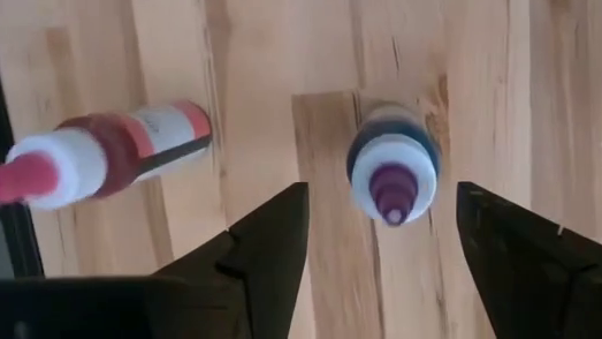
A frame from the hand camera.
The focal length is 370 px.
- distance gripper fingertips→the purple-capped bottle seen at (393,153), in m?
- 0.013 m
